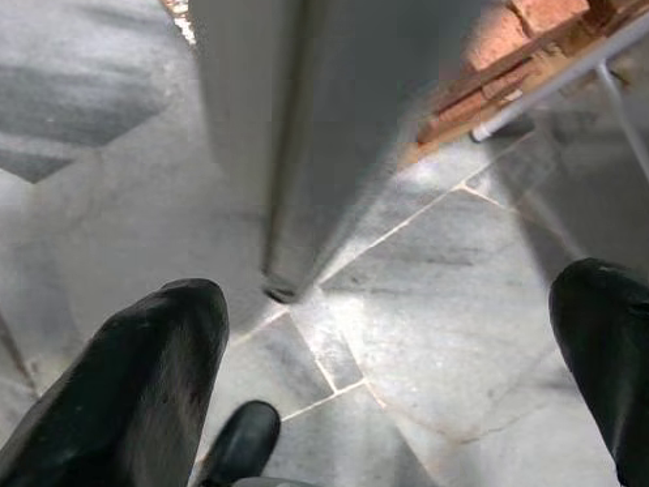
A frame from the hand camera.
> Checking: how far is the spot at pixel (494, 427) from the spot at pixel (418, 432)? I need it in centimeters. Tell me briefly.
Roughly 10.0 cm in a straight line.
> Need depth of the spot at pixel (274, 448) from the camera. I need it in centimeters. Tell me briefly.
Estimated at 62.7 cm.
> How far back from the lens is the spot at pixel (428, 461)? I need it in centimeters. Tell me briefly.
Roughly 64.2 cm.
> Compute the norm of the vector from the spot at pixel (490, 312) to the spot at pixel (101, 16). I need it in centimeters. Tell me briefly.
About 64.1 cm apart.
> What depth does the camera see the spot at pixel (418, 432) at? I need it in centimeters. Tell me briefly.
Close to 64.7 cm.
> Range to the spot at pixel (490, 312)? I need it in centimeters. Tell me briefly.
It's about 68.3 cm away.
